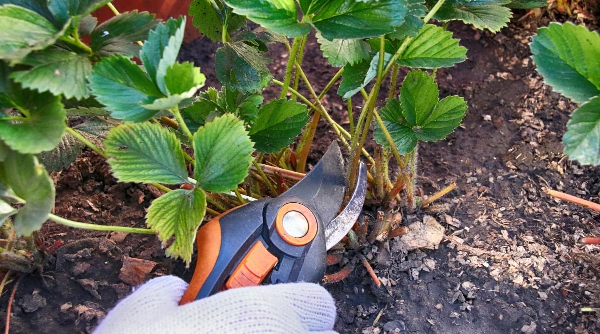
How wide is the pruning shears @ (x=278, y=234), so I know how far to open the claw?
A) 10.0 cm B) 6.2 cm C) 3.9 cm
B)
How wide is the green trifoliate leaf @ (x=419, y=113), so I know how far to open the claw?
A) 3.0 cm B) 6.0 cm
B)
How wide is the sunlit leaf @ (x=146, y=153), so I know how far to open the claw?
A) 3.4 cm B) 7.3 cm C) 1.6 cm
A)
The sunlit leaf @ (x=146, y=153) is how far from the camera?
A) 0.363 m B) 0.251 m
A)
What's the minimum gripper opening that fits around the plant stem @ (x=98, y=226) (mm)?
3 mm
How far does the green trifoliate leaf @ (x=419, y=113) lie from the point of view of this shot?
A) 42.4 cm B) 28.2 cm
A)
